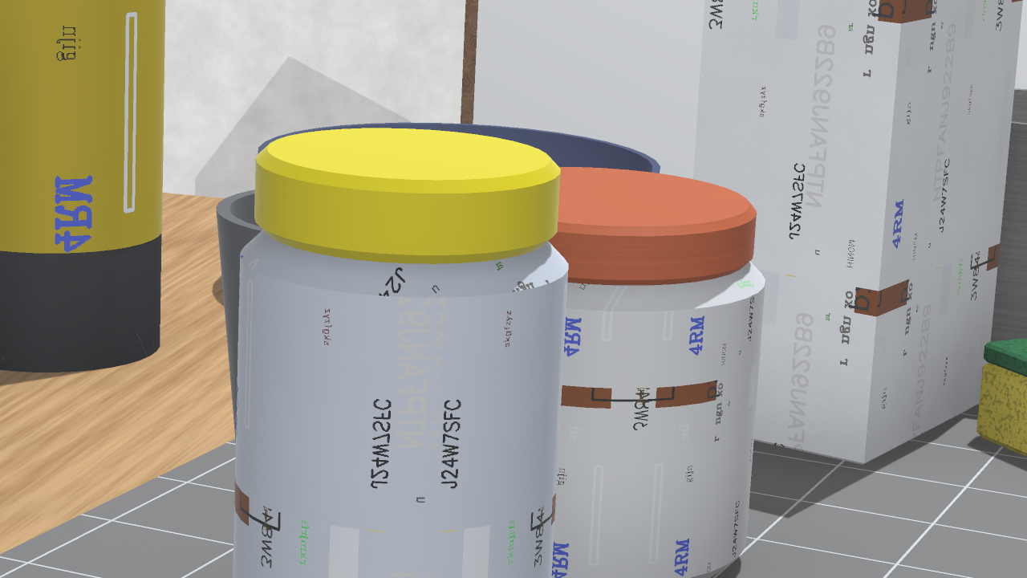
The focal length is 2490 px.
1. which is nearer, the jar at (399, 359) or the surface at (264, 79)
jar at (399, 359)
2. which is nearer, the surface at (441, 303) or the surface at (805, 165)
surface at (441, 303)
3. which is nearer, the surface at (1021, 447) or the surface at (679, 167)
surface at (1021, 447)
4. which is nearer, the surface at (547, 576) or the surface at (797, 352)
surface at (547, 576)
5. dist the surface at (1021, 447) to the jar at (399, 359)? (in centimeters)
37.8
